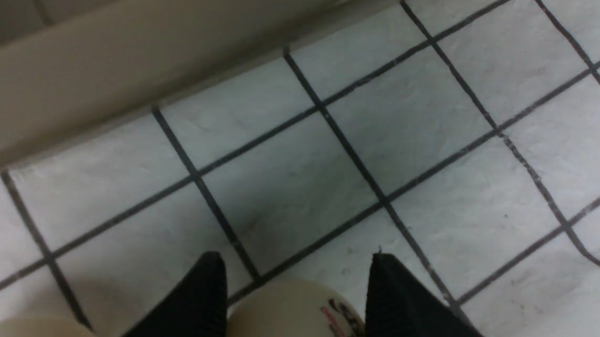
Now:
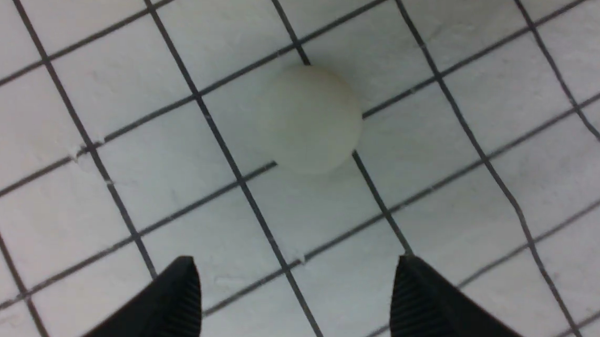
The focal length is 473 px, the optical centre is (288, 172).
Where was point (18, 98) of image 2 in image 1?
out of view
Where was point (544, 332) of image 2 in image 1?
out of view
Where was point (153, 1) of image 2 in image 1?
out of view
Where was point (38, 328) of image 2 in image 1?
out of view
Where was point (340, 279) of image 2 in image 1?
out of view
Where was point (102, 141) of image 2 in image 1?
out of view
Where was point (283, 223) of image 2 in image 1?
out of view
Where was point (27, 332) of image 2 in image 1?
out of view
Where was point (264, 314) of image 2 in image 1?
out of view
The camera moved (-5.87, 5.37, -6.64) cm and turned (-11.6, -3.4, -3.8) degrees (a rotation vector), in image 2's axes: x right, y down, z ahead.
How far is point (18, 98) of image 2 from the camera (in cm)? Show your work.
Same point in image 1: out of view, so can't triangulate
Estimated depth ≈ 21.2 cm
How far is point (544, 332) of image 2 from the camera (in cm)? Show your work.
Same point in image 1: out of view, so can't triangulate
Estimated depth ≈ 21.8 cm
